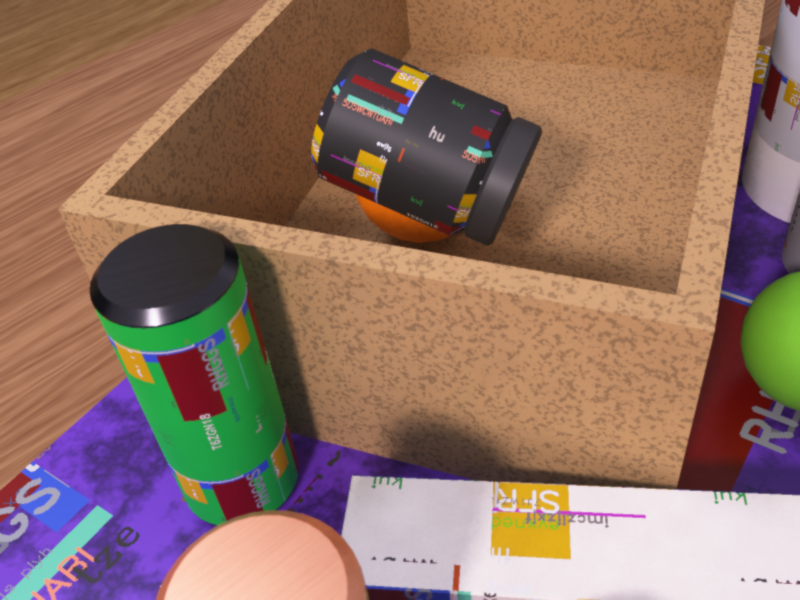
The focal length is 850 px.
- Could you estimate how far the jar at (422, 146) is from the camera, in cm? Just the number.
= 37.4
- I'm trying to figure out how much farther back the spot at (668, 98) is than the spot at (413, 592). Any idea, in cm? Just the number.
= 27.7
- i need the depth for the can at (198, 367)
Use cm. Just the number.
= 30.1
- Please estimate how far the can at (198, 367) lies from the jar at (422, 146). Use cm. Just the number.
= 14.2
